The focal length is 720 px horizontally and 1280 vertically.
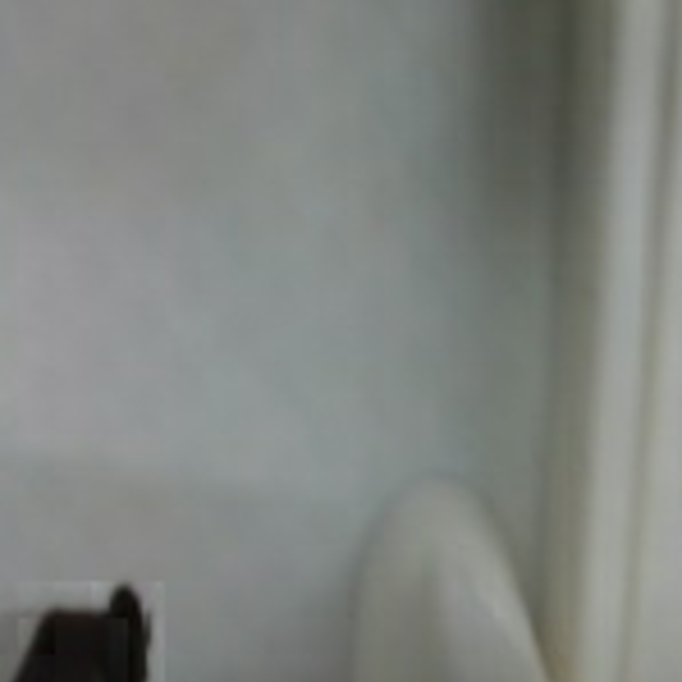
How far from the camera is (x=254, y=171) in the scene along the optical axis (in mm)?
134

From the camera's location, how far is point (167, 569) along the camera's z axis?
146 mm

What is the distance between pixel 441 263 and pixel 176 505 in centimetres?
5.8

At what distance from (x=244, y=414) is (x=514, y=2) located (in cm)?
6.7

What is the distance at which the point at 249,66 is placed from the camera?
131 mm

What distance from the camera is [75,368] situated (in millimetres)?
142

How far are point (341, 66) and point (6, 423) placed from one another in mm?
75

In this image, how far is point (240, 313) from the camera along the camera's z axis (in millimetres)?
138

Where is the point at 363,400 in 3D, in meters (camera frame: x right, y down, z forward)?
(0.004, 0.006, 0.139)

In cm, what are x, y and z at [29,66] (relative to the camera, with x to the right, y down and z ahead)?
(-5.6, -2.8, 13.4)

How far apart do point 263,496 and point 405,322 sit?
34mm

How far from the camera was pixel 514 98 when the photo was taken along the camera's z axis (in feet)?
0.42

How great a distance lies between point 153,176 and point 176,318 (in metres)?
0.01

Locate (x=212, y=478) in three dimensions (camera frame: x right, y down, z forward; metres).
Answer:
(-0.025, 0.015, 0.143)

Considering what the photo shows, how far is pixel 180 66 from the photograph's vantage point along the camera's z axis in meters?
0.13

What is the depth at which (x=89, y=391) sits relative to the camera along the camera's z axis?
0.14 meters

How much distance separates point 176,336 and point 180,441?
1.2 cm

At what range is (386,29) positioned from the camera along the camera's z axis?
12.9 centimetres
